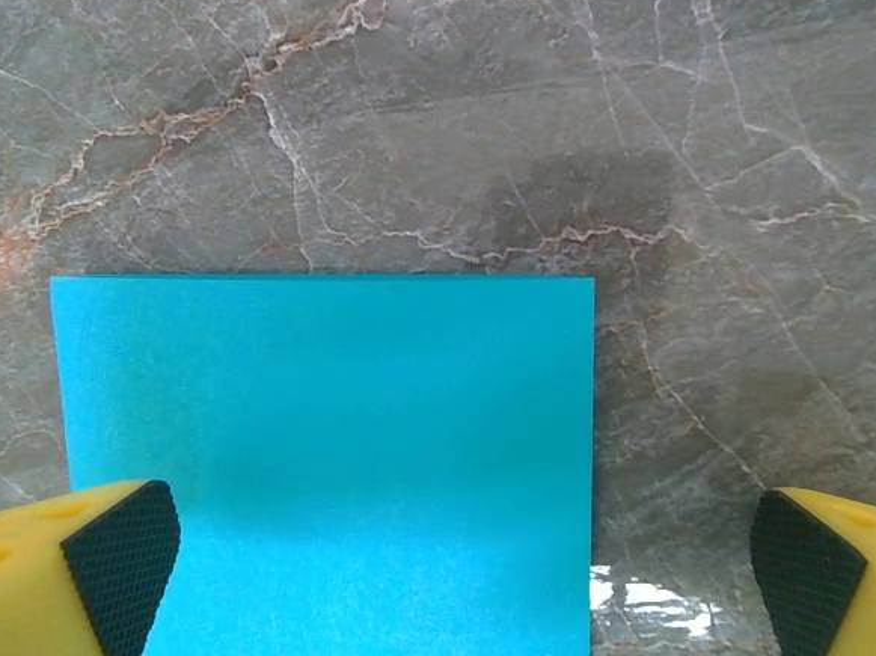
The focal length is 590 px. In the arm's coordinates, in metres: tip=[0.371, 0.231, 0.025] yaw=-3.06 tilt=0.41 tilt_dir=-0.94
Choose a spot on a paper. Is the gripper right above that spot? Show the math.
Paper: at (370, 444)
Where the gripper would land: (469, 499)
Offset right in the picture: about -0.017 m
Offset up in the picture: about 0.008 m
Picture right, in the arm's axes = (cos(yaw), sin(yaw)) = (cos(-3.06), sin(-3.06)) = (-0.997, -0.082)
Picture up, in the arm's axes = (-sin(yaw), cos(yaw)) = (0.082, -0.997)
Move = offset right * picture right + offset up * picture up = -0.017 * (-0.997, -0.082) + 0.008 * (0.082, -0.997) = (0.018, -0.007) m
Target = tip + move = (0.371, 0.231) + (0.018, -0.007) = (0.389, 0.224) m
Distance to move = sqrt(0.018^2 + (-0.007)^2) = 0.019 m
Lined up (within 0.02 m)? 0.019 < 0.02, so yes
